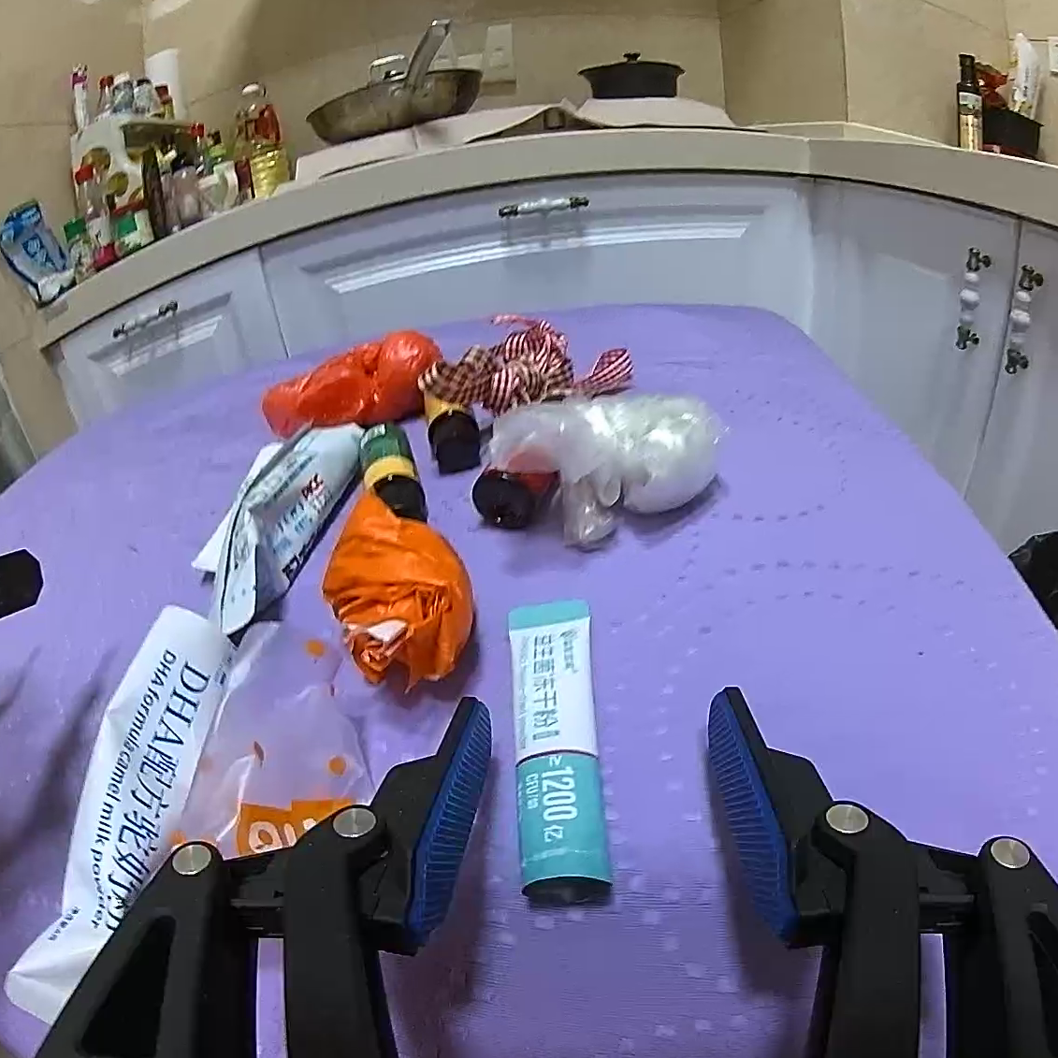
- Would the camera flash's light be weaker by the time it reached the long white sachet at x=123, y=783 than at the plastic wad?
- No.
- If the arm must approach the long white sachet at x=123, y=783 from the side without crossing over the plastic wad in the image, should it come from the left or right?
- Left.
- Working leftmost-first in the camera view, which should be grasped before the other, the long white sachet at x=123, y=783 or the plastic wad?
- The long white sachet.
